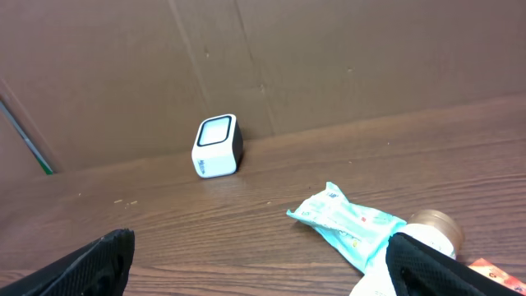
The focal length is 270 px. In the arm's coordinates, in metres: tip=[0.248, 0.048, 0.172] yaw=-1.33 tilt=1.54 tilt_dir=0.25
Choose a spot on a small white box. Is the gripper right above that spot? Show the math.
Small white box: pixel (218, 145)
Spot straight below the gripper: below the picture
Offset right in the picture ≈ -0.128 m
Offset up in the picture ≈ 0.407 m
Picture right, in the arm's axes = (cos(yaw), sin(yaw)) = (cos(-1.33), sin(-1.33)) = (0.238, -0.971)
Picture up, in the arm's axes = (-sin(yaw), cos(yaw)) = (0.971, 0.238)
Move = offset right × picture right + offset up × picture up = -0.128 × (0.238, -0.971) + 0.407 × (0.971, 0.238) = (0.365, 0.221) m
Goal = tip + move = (0.248, 0.048) + (0.365, 0.221) = (0.613, 0.269) m
Length of the move = √(0.365² + 0.221²) = 0.427 m
Lined up (within 0.02 m)? 0.427 ≥ 0.02, so no
